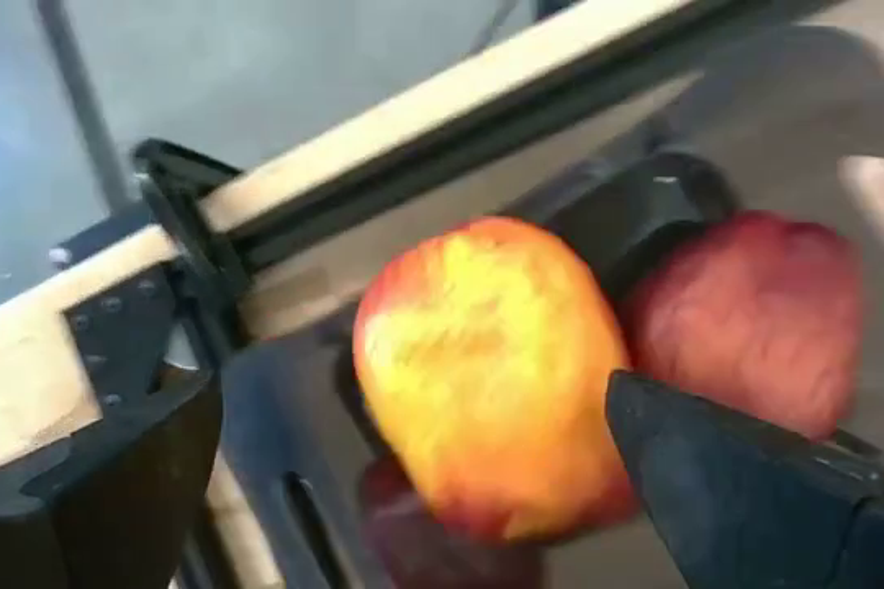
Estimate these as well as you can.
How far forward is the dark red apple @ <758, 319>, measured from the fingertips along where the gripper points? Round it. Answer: 3 centimeters forward.
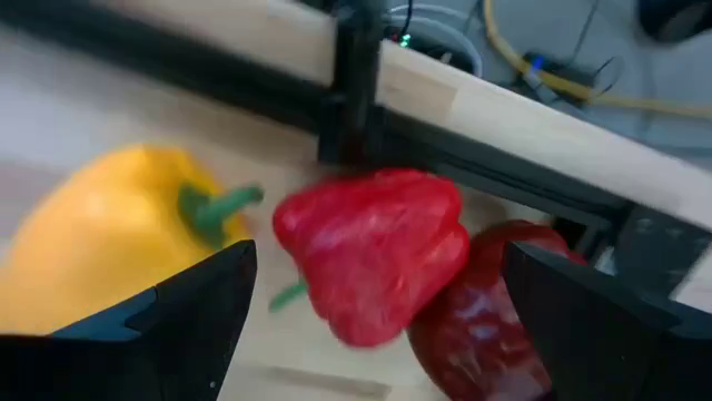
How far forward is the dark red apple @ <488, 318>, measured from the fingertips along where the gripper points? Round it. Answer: 4 centimeters forward.
